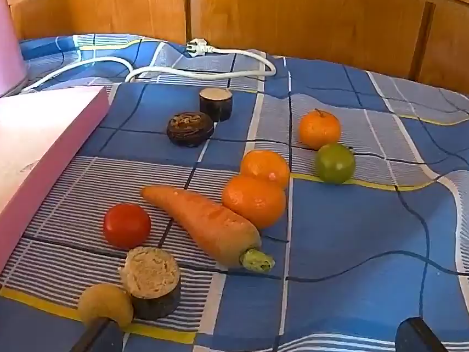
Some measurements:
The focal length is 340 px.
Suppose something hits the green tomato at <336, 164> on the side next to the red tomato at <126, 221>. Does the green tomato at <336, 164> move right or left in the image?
Right.
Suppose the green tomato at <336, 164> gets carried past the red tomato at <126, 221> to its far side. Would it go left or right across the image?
Left.
